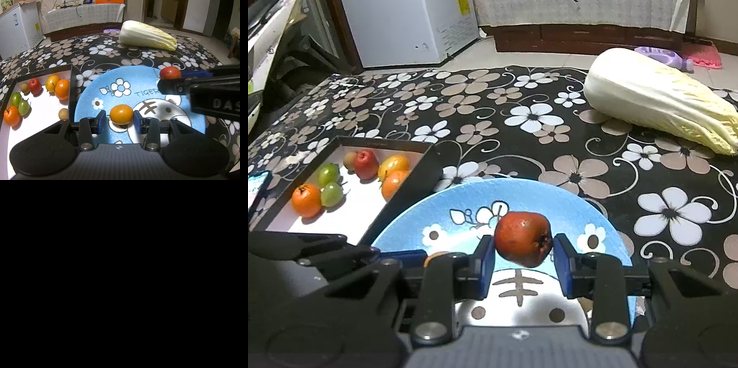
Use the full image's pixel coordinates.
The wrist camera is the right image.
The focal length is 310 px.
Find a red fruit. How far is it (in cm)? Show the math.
Position in the image: (522, 238)
Opposite edges: (520, 264), (526, 211)
Span in pixels = √((526 − 520)² + (264 − 211)²) = 53 px
Real span ≈ 2.5 cm
Distance = focal length × real span ÷ span in pixels = 310 × 2.5 ÷ 53 = 14.6 cm
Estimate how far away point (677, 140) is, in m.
0.331
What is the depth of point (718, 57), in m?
1.483
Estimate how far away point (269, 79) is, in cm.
91.4
